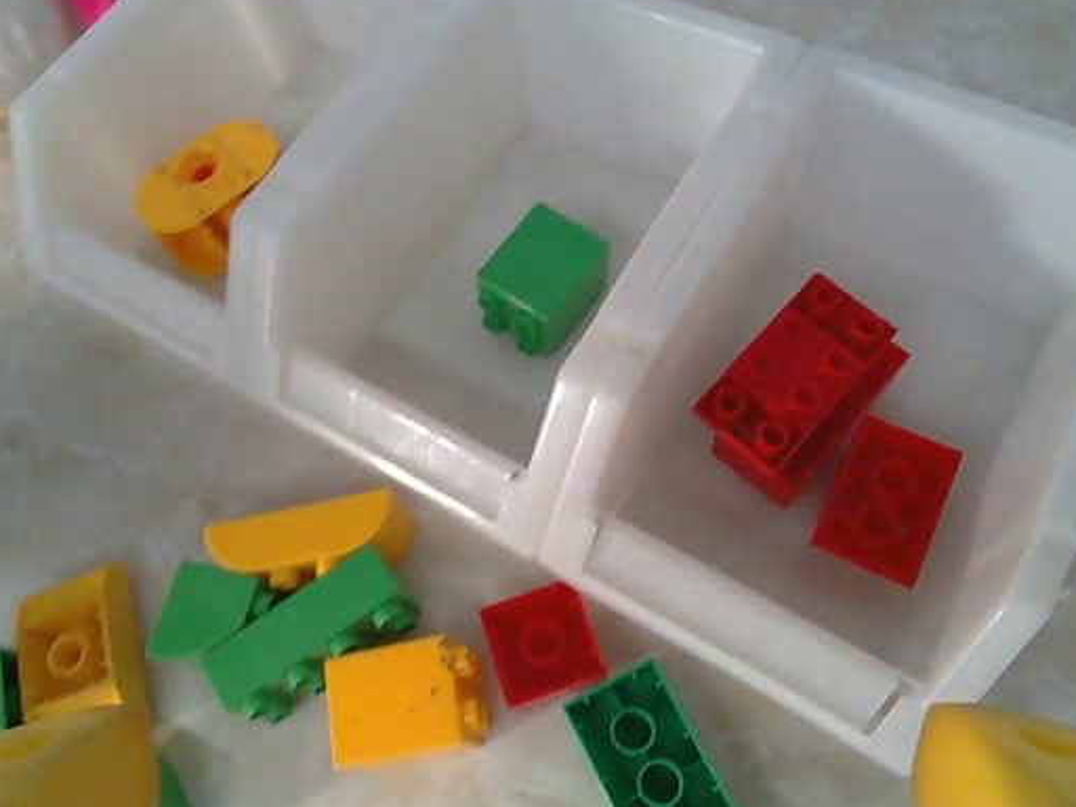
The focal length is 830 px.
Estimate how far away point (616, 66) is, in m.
0.302
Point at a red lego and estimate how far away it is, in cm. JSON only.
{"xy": [894, 484], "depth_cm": 25.7}
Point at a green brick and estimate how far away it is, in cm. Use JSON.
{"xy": [356, 606], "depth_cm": 25.6}
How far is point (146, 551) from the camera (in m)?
0.306
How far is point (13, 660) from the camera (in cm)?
27.0
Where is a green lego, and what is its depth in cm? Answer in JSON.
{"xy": [543, 280], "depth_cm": 28.9}
